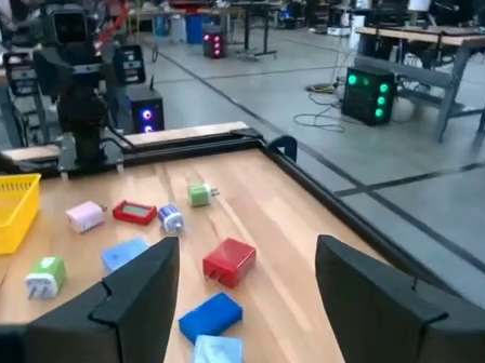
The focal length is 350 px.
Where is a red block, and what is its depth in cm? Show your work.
Pixel: (228, 260)
Opposite edges: (213, 280), (245, 243)
Span in the image = √((245 - 213)² + (280 - 243)²) = 49 px
Physical span ≈ 6.2 cm
Distance = focal length × physical span / span in the image = 350 × 6.2 / 49 = 44.3 cm
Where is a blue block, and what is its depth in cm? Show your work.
Pixel: (210, 314)
Opposite edges: (185, 335), (236, 302)
Span in the image = √((236 - 185)² + (335 - 302)²) = 61 px
Physical span ≈ 6.5 cm
Distance = focal length × physical span / span in the image = 350 × 6.5 / 61 = 37.3 cm
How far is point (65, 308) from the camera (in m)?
0.063
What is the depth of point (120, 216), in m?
0.555
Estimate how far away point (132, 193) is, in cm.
63.1
